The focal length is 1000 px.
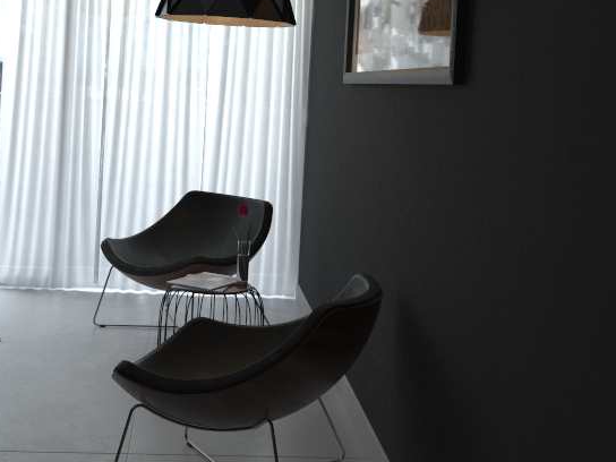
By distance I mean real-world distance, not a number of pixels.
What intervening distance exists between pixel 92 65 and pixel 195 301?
1549 millimetres

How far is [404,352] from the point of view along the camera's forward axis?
322 cm

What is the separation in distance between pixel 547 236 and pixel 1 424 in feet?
8.25

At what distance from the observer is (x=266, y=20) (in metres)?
4.41

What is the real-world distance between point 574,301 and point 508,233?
0.40m

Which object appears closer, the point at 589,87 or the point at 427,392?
the point at 589,87

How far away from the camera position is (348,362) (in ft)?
10.1

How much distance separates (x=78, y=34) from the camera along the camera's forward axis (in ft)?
19.4

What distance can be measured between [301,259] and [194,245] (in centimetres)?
83

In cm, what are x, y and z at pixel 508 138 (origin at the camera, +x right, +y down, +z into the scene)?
(45, -21, 223)

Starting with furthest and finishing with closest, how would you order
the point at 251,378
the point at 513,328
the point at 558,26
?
1. the point at 251,378
2. the point at 513,328
3. the point at 558,26

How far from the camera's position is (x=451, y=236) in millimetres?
2696

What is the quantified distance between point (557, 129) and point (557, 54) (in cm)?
15

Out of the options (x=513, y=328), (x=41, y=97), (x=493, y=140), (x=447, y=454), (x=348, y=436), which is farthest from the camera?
(x=41, y=97)

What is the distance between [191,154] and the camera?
612 cm

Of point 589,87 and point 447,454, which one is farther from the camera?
point 447,454

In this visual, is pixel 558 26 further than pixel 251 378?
No

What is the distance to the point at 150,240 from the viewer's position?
550 centimetres

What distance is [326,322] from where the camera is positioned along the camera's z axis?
289cm

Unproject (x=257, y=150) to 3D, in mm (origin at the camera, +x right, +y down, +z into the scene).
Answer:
(-312, -500, 6167)

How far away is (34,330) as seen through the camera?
5149 mm

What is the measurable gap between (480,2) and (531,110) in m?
0.51

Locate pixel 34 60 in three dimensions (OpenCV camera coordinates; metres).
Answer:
(-1.65, -1.02, 5.93)
